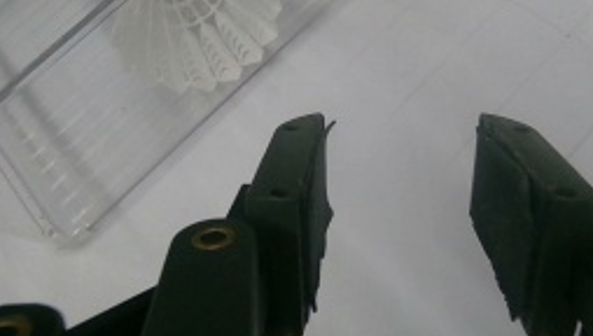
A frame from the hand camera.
What's the camera's distance to point (92, 250), in cm?
Answer:
21.6cm
Which is nearest the camera out of point (510, 176) and point (430, 222)?
Answer:
Point (510, 176)
Depth estimate for point (374, 204), please. Give it in cm.
Answer:
18.6cm
Would point (468, 80) be more than 9cm from the camera in this shot? Write 1 for yes and 0 for no.
Answer:
1
